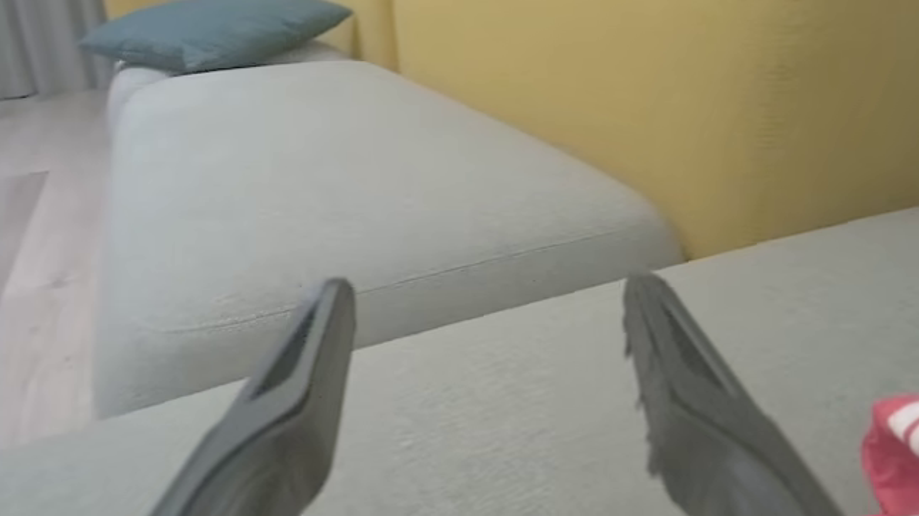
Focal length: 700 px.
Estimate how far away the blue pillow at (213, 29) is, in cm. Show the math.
Real size ≈ 64.9 cm
Edges: (81, 46), (351, 13)
Size in the image = sqrt((351 - 81)^2 + (46 - 13)^2) = 272 px
Distance = focal length * real size / size in the image = 700 * 64.9 / 272 = 167.0 cm
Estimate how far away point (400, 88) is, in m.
1.236
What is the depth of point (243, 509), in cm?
6.7
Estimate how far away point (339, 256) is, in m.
0.609
